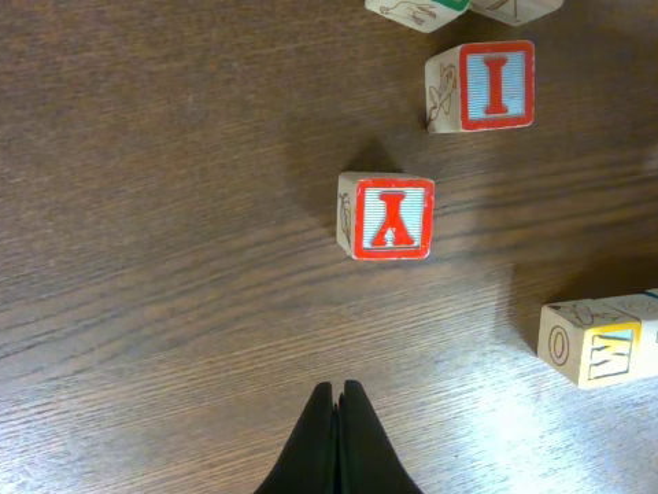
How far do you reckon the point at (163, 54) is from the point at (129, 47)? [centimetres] roughly 1.2 cm
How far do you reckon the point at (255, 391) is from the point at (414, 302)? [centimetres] roughly 8.4 cm
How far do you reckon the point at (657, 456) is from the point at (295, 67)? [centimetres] roughly 30.1 cm
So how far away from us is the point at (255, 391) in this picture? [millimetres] roughly 203 mm
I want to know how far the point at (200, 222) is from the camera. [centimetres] roughly 18.3 cm
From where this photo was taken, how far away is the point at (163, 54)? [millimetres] roughly 167 mm
